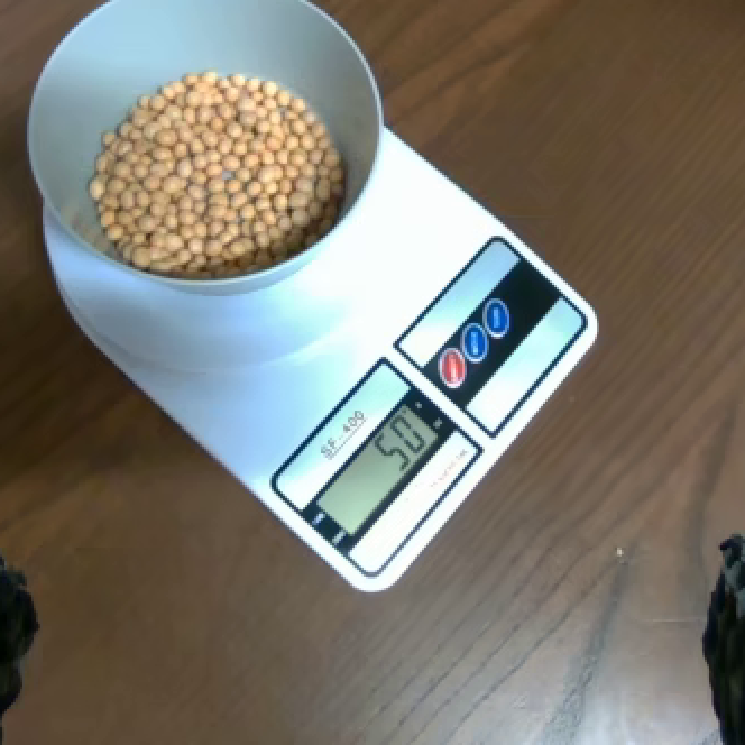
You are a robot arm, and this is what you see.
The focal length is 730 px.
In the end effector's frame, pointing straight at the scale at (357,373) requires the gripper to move down.
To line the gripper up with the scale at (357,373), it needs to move 5 mm left.
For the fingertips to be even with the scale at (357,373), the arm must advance 185 mm.
